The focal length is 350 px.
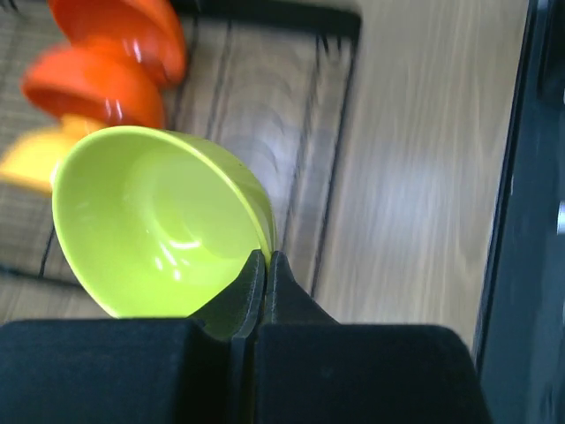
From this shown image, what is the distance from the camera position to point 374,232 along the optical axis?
341 millimetres

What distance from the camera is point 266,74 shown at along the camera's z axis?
381 millimetres

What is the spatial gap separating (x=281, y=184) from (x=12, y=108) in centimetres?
31.5

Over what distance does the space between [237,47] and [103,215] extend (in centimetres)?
29.5

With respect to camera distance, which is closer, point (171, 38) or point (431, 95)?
point (171, 38)

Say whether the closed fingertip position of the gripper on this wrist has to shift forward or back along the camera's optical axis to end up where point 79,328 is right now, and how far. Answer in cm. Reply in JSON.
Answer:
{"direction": "back", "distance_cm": 11.5}

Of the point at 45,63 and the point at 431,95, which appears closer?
the point at 45,63

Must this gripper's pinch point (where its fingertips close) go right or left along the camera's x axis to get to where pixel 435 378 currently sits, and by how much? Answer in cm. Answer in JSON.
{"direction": "right", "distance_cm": 2.0}

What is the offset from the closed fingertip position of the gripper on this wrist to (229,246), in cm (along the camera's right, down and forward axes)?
(-2.2, -0.3, 3.0)

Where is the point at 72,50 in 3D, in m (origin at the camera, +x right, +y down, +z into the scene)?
(-0.168, -0.131, 0.270)

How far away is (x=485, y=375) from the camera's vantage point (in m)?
0.311

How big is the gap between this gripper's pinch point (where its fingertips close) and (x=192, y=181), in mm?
56

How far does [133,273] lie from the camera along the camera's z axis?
0.577 ft

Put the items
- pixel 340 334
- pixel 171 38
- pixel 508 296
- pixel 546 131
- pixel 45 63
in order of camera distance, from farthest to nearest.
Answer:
pixel 546 131 > pixel 508 296 > pixel 171 38 > pixel 45 63 > pixel 340 334

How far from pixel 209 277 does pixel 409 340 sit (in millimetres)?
159

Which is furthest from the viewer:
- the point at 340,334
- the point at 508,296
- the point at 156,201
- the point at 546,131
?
the point at 546,131

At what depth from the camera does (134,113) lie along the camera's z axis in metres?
0.272

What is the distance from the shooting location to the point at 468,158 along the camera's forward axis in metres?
0.354

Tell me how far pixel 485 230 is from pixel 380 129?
5.74 inches

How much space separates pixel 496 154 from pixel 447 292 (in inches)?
6.05

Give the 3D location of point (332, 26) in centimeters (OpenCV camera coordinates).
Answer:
(5.4, -21.5, 38.8)

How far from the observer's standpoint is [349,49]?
0.384 metres

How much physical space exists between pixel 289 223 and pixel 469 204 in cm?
18.2

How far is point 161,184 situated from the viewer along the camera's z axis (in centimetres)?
17.2

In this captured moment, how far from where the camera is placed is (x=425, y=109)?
1.202 ft

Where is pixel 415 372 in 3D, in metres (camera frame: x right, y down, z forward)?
(0.012, 0.014, 0.031)

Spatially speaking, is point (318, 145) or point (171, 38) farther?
point (318, 145)
